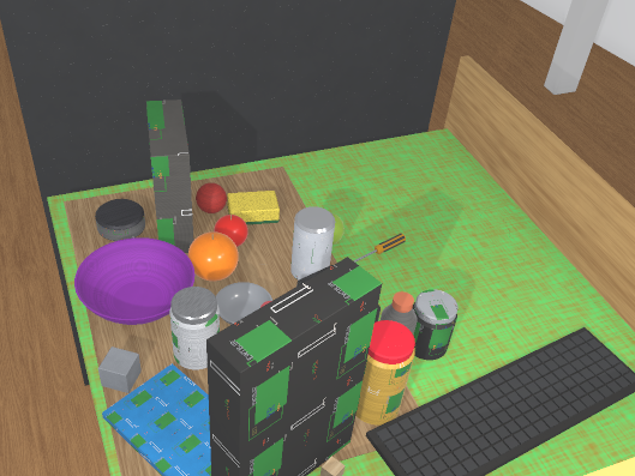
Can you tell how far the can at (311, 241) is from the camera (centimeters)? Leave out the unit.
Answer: 117.8
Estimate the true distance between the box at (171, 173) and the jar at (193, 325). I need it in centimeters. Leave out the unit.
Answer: 27.1
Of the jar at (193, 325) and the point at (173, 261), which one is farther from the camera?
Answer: point at (173, 261)
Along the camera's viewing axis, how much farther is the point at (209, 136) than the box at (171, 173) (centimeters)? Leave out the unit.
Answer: 37.9
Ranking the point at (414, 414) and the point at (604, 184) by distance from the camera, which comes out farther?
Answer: point at (604, 184)
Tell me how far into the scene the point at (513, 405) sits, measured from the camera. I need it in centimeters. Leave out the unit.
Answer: 107.0
